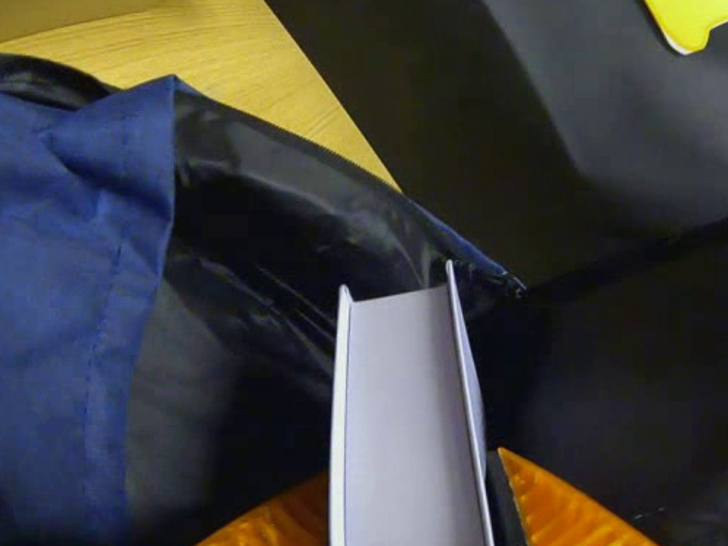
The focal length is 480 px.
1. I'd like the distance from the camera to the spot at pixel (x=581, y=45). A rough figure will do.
Maybe 14 in.
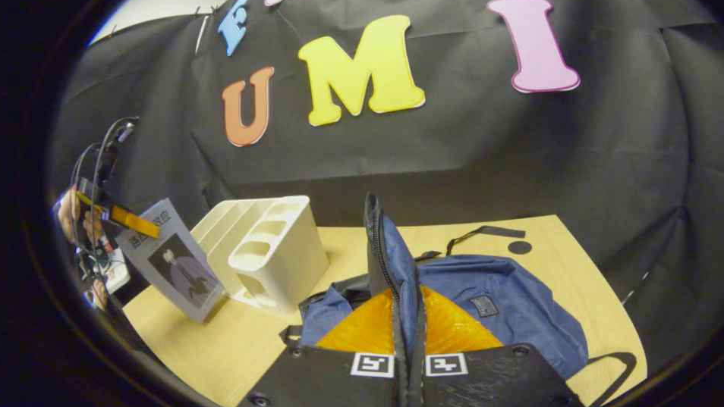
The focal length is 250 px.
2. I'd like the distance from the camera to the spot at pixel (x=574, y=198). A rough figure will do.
Maybe 18 in.
